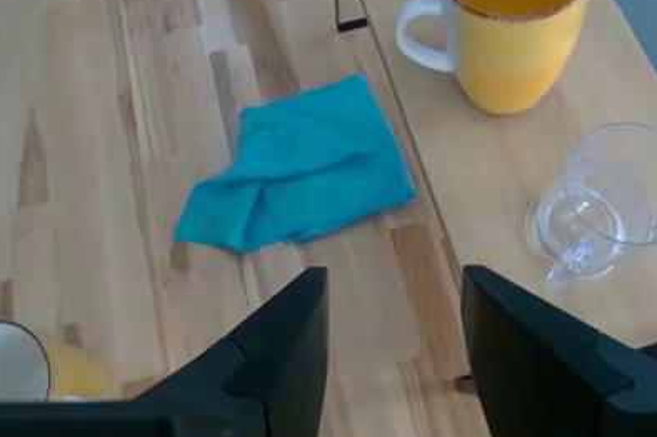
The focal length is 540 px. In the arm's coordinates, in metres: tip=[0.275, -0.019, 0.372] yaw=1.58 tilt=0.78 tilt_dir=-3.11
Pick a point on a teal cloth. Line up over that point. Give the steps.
Teal cloth: pixel (315, 175)
Spot straight below the gripper: (376, 403)
Error right in the picture ≈ -0.054 m
Error up in the picture ≈ 0.207 m
Picture right, in the arm's axes = (cos(yaw), sin(yaw)) = (cos(1.58), sin(1.58)) = (-0.009, 1.000)
Picture up, in the arm's axes = (-sin(yaw), cos(yaw)) = (-1.000, -0.009)
Move = error right * picture right + error up * picture up = -0.054 * (-0.009, 1.000) + 0.207 * (-1.000, -0.009) = (-0.207, -0.056) m
Goal = tip + move = (0.275, -0.019) + (-0.207, -0.056) = (0.068, -0.075) m
Length of the move = sqrt((-0.207)^2 + (-0.056)^2) = 0.214 m
Already lined up (within 0.02 m)? 0.214 >= 0.02, so no
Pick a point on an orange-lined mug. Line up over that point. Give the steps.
Orange-lined mug: pixel (512, 2)
Spot straight below the gripper: (376, 403)
Error right in the picture ≈ 0.095 m
Error up in the picture ≈ 0.243 m
Picture right, in the arm's axes = (cos(yaw), sin(yaw)) = (cos(1.58), sin(1.58)) = (-0.009, 1.000)
Picture up, in the arm's axes = (-sin(yaw), cos(yaw)) = (-1.000, -0.009)
Move = error right * picture right + error up * picture up = 0.095 * (-0.009, 1.000) + 0.243 * (-1.000, -0.009) = (-0.244, 0.093) m
Goal = tip + move = (0.275, -0.019) + (-0.244, 0.093) = (0.031, 0.074) m
Length of the move = sqrt((-0.244)^2 + 0.093^2) = 0.261 m
Already lined up (within 0.02 m)? 0.261 >= 0.02, so no
